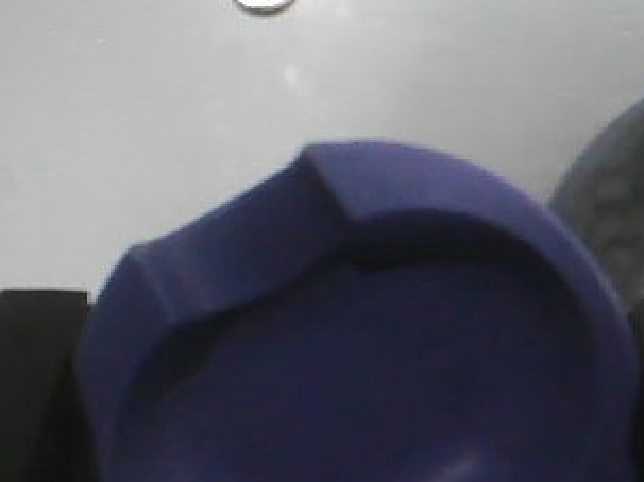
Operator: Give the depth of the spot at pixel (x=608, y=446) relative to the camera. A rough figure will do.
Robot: 10 centimetres
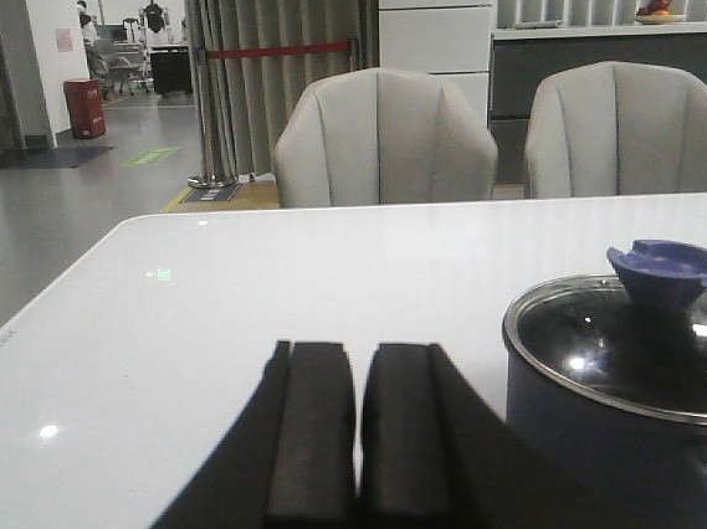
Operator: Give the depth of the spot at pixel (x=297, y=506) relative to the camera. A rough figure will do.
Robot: 8 centimetres
